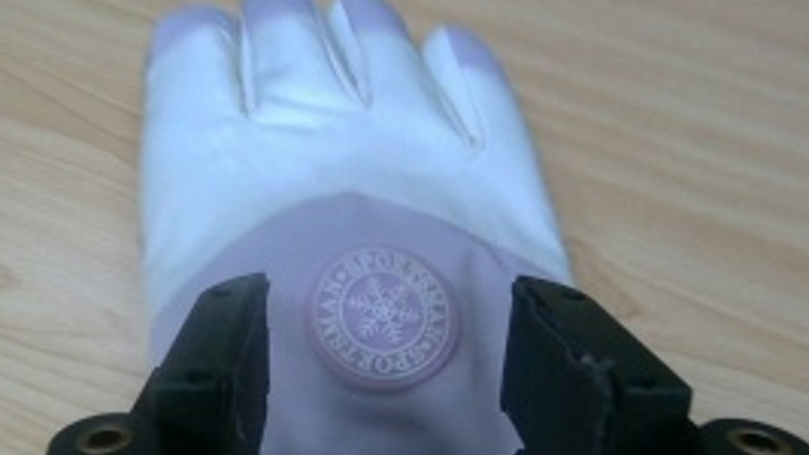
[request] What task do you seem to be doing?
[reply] I seem to be about to pick up a glove from a wooden surface.
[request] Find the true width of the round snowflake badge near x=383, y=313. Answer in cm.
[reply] 2.8
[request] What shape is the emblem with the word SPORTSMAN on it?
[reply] The emblem is round.
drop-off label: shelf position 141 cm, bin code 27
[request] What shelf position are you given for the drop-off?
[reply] 141 cm
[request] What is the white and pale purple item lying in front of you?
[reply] A glove
